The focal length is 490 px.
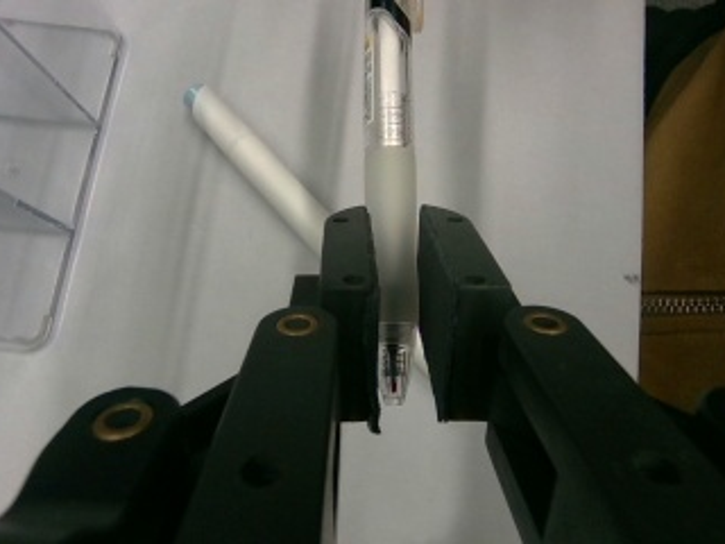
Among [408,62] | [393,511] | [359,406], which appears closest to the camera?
[359,406]

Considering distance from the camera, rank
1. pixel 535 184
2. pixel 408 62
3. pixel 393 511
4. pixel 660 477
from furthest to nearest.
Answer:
pixel 535 184 → pixel 393 511 → pixel 408 62 → pixel 660 477

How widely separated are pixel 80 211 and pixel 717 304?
0.795 ft

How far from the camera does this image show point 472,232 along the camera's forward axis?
9.8 centimetres

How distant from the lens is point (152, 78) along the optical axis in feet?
0.620

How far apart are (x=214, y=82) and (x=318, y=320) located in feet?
0.484

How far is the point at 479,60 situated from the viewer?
0.628 feet

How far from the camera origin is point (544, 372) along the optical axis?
0.212ft

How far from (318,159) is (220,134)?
35 millimetres

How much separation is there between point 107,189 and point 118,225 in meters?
0.015

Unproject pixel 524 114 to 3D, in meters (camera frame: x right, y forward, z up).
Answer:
(0.061, 0.186, 0.060)

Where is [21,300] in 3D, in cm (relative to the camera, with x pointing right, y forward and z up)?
(-11.9, 17.0, -1.0)

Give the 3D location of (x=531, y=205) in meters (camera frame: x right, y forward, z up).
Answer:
(0.061, 0.179, 0.024)

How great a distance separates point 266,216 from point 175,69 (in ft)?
0.233

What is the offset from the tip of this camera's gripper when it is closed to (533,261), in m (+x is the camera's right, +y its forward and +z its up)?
(0.051, 0.063, 0.006)

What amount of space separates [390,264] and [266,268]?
0.086 m

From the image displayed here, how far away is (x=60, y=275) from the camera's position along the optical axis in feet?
0.563

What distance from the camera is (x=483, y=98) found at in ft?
0.617

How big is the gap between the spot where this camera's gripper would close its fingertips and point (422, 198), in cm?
7.4

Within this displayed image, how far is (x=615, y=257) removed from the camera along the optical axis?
17.5cm

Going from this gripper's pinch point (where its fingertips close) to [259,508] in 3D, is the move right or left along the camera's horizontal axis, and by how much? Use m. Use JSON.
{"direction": "left", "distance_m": 0.019}

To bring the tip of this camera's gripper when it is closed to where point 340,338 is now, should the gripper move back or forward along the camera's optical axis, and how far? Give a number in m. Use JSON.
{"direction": "back", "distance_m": 0.031}

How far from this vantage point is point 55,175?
180 millimetres

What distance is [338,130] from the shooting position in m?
0.185

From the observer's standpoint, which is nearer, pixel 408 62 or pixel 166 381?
pixel 408 62

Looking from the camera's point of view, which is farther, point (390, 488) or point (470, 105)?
point (470, 105)

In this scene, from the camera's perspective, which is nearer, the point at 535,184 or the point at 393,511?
the point at 393,511
